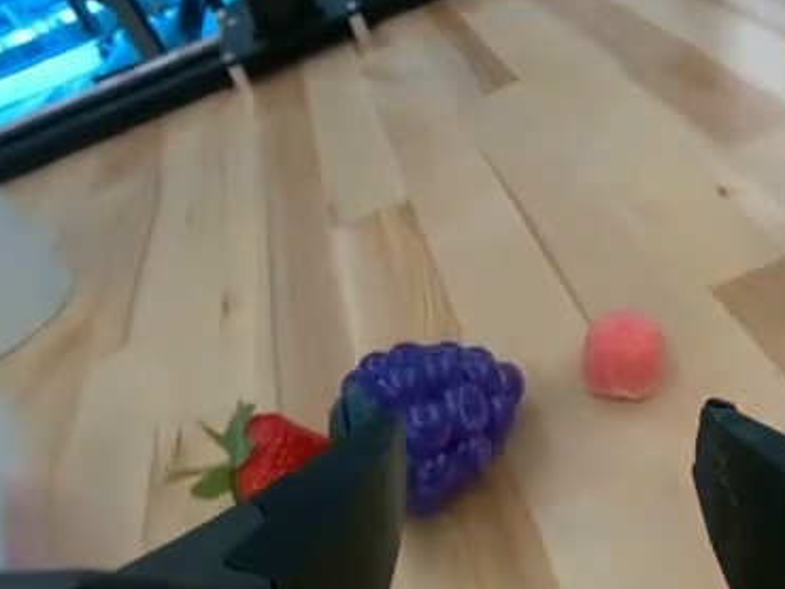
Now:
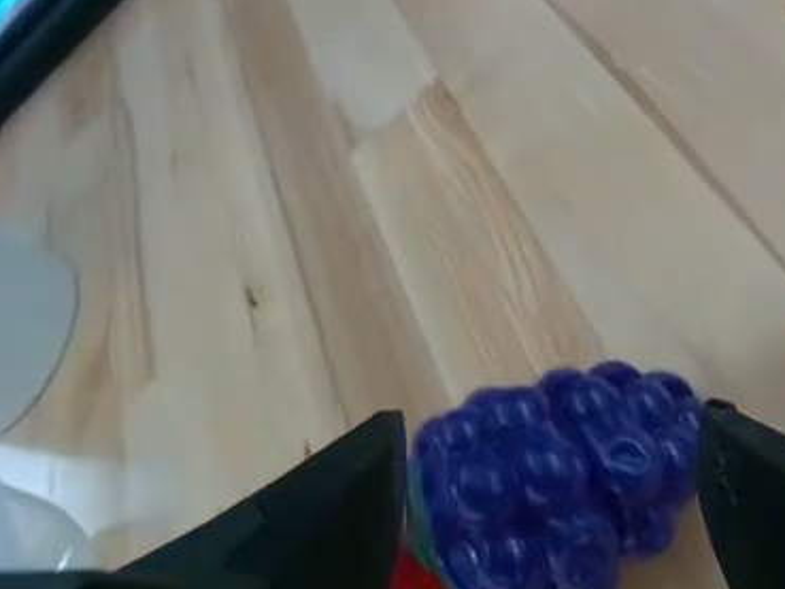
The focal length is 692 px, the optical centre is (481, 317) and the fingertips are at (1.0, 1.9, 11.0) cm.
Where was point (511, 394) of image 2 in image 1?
[399, 362]
